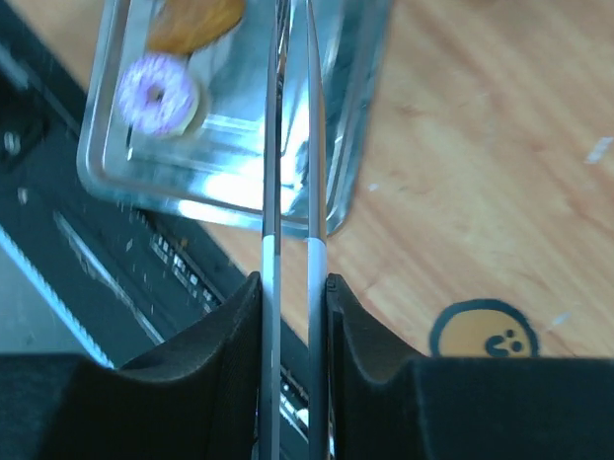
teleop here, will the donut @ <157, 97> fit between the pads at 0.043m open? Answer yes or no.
no
